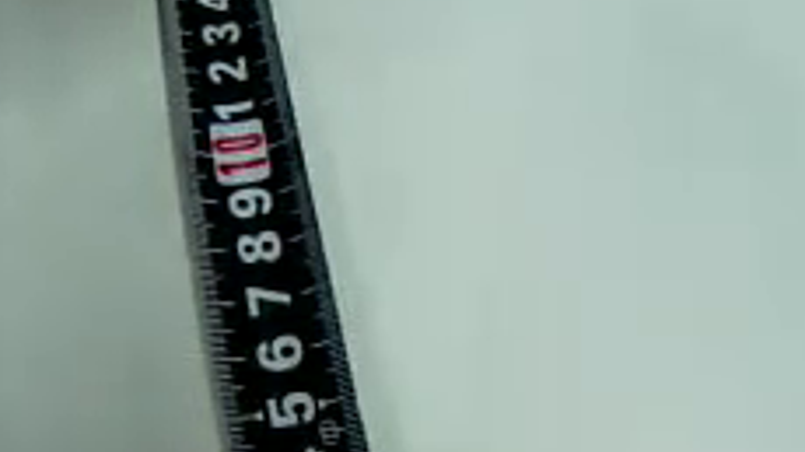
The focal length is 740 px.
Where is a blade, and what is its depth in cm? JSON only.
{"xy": [271, 320], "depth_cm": 12.6}
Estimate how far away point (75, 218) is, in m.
0.148
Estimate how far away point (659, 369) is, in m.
0.135
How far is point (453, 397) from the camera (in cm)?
13.6
